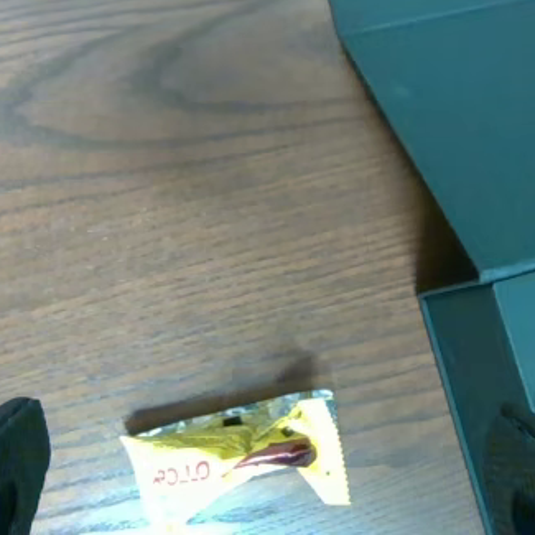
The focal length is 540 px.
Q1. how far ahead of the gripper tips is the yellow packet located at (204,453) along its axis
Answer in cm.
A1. Close to 11.1 cm.

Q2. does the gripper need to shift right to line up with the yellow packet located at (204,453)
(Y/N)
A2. N

